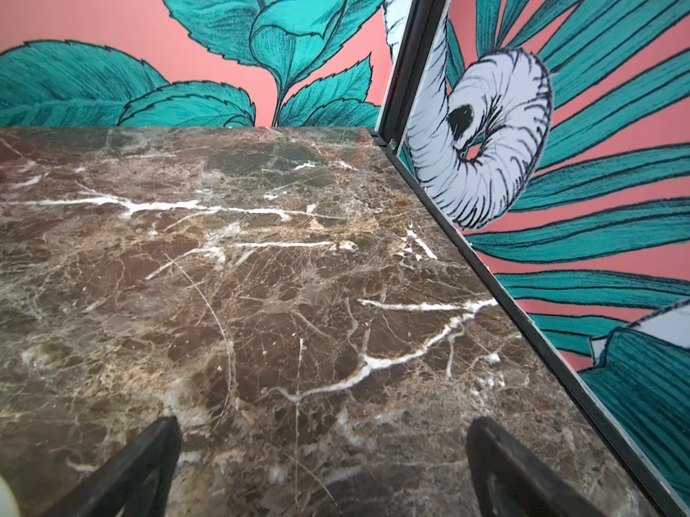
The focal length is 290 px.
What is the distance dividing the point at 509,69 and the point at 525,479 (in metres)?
0.35

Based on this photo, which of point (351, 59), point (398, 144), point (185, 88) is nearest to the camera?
point (185, 88)

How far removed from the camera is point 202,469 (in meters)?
0.13

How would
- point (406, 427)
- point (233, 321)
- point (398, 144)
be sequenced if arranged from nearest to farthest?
point (406, 427) < point (233, 321) < point (398, 144)

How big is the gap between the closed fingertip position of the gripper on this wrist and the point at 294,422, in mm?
75

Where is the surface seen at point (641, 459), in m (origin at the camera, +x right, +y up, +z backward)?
(0.221, -0.141, -0.231)

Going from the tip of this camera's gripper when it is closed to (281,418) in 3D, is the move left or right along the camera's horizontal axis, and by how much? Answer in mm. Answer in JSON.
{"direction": "left", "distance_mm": 27}

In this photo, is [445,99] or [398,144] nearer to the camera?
[445,99]

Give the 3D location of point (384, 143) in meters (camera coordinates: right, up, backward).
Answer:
(0.057, 0.158, -0.441)

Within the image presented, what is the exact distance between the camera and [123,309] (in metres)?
0.18

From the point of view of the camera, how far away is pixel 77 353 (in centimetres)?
15.6

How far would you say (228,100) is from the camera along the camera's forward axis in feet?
1.25

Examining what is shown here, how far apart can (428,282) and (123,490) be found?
22.5cm

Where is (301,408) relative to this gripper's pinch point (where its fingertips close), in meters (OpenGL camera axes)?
(-0.017, -0.028, -0.071)

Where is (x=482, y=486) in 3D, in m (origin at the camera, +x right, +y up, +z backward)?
(0.038, -0.060, -0.082)

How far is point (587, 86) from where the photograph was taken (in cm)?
25.0

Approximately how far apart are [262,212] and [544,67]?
0.28m

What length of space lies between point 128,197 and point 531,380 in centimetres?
34.9

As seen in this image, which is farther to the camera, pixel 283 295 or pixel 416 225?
pixel 416 225

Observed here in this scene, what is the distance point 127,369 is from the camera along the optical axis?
156 mm

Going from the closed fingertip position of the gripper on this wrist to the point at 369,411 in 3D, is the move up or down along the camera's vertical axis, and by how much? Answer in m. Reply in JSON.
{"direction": "down", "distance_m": 0.031}

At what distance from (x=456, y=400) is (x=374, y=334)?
0.205 ft

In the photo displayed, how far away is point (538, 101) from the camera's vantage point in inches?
11.22

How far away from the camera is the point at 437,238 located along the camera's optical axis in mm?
290

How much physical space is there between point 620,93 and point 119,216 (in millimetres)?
396

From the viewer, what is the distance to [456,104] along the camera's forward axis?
37.6 centimetres

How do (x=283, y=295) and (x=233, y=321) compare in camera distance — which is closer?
(x=233, y=321)
